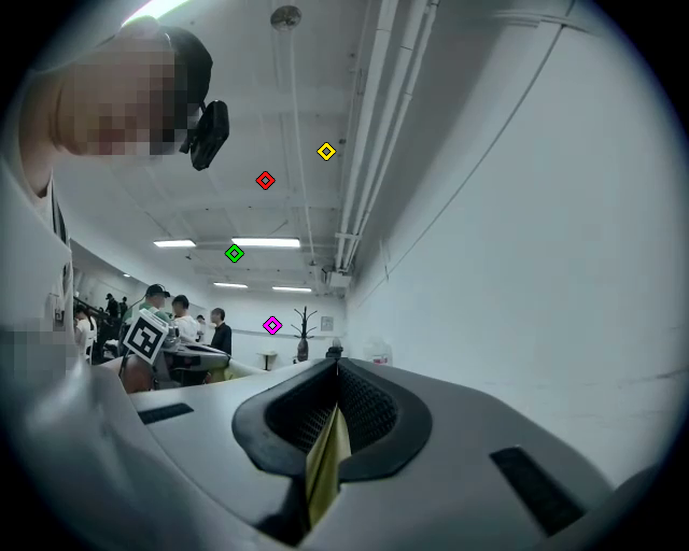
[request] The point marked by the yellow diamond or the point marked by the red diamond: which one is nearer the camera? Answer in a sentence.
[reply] The nearer to the camera, of the point marked by the yellow diamond and the point marked by the red diamond, is the point marked by the yellow diamond.
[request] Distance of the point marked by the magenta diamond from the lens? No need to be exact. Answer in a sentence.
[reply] In camera coordinates, the point marked by the magenta diamond has a depth of 5.3m.
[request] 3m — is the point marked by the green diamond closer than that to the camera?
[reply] no
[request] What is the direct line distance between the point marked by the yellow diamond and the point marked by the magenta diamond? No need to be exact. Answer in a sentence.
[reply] The point marked by the yellow diamond and the point marked by the magenta diamond sit about 5.4m from each other.
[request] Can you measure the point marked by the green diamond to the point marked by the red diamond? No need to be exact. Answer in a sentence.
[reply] The vector from the point marked by the green diamond to the point marked by the red diamond has a length of 2.6m.
